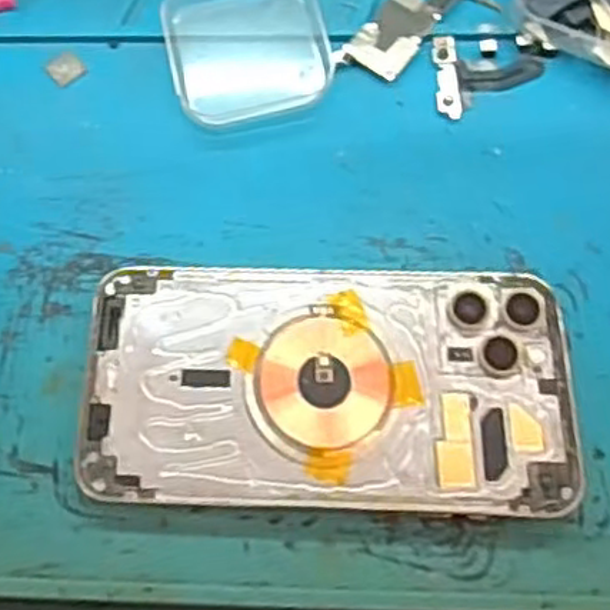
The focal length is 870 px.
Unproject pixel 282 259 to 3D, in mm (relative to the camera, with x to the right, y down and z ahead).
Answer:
(-9, -18, 319)

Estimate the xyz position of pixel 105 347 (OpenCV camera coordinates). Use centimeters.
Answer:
(-6.9, 1.4, 30.3)

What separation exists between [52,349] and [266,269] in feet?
0.27

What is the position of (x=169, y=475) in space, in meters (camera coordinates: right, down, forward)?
(-0.044, 0.052, 0.290)

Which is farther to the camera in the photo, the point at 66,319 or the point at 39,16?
the point at 39,16

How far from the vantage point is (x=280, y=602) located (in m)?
0.29

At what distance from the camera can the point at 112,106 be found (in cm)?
33.8

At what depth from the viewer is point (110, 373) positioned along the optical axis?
0.983 feet

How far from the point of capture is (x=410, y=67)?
34.1 centimetres

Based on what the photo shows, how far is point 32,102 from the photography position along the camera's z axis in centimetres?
33.9

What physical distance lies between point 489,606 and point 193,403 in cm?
10.8

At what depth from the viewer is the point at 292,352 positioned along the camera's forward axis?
0.30m

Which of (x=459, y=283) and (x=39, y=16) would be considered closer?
(x=459, y=283)

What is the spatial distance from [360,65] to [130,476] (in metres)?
0.18

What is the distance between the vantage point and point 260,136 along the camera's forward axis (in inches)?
13.14

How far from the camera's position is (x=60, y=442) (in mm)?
301

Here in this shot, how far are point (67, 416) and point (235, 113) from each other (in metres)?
0.13

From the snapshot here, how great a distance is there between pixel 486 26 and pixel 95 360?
0.20m

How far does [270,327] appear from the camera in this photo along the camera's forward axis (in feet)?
1.00

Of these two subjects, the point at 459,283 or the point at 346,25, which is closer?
the point at 459,283

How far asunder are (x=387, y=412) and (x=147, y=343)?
84 mm
